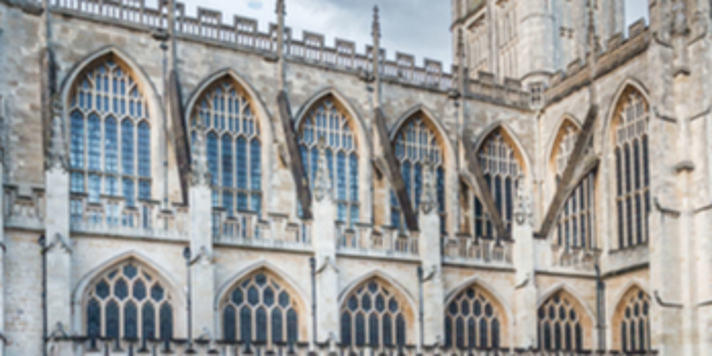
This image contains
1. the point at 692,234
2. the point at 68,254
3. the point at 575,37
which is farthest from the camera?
the point at 575,37

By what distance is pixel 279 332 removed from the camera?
34.2m

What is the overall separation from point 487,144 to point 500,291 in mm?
8000

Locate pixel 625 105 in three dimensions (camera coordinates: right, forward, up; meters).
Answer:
(10.22, 40.61, 2.76)

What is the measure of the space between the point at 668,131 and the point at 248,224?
14810 millimetres

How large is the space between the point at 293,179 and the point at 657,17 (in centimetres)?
1403

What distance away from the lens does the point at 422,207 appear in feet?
120

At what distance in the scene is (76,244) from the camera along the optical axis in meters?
31.5

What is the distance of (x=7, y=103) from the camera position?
34.2 meters

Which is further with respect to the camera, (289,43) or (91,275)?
(289,43)

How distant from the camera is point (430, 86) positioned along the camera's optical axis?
42.5 meters

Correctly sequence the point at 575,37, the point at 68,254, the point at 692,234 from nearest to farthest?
1. the point at 68,254
2. the point at 692,234
3. the point at 575,37

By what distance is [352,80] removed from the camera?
41.0 m

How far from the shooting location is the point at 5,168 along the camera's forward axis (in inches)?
1307

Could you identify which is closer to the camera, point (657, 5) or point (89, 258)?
point (89, 258)

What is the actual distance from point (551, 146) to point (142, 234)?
62.5 feet

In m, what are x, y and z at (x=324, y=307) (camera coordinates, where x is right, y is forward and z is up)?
(-0.94, 34.10, -4.01)

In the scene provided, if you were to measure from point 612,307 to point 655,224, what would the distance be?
4.20 meters

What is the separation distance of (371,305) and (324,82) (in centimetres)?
892

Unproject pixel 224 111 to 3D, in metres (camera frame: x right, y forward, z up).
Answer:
(-4.54, 38.54, 2.33)

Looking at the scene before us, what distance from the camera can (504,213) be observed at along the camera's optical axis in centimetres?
4363

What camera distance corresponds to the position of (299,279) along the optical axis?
113ft

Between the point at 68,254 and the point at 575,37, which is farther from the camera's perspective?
the point at 575,37
